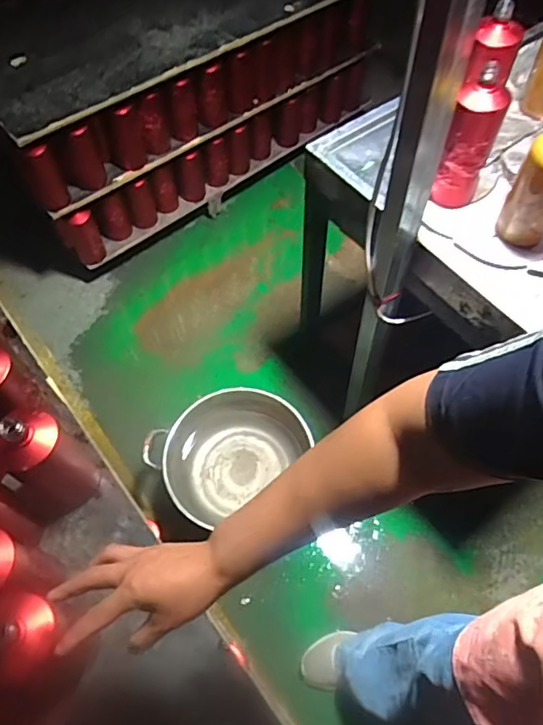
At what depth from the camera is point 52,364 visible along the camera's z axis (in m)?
1.51

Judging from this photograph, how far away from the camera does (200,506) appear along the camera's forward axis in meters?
1.19

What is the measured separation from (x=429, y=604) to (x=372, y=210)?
2.928 ft

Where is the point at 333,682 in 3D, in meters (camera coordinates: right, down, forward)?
(0.125, 0.649, 1.097)

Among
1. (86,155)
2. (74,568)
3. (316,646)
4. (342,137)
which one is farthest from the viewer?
(86,155)

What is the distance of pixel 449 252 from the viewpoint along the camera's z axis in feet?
2.76

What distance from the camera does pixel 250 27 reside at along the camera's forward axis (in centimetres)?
146.4

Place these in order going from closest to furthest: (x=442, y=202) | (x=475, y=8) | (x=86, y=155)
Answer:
(x=475, y=8) → (x=442, y=202) → (x=86, y=155)

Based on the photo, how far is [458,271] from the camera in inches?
32.32

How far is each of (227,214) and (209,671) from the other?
1.46m

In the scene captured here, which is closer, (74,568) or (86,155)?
(74,568)

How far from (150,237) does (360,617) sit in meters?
1.22

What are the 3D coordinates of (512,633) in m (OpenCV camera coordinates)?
(0.269, 0.303, 0.603)

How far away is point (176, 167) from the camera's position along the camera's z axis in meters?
1.57

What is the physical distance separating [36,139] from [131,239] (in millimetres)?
465

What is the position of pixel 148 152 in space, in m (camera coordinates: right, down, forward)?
(-0.339, -0.577, 1.482)

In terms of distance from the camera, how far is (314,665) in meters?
1.11

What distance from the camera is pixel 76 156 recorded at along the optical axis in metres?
1.35

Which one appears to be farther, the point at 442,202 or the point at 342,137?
the point at 342,137

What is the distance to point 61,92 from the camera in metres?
1.26

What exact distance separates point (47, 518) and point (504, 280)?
0.75 meters

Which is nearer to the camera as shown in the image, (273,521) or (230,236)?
(273,521)

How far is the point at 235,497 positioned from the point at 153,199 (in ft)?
3.00
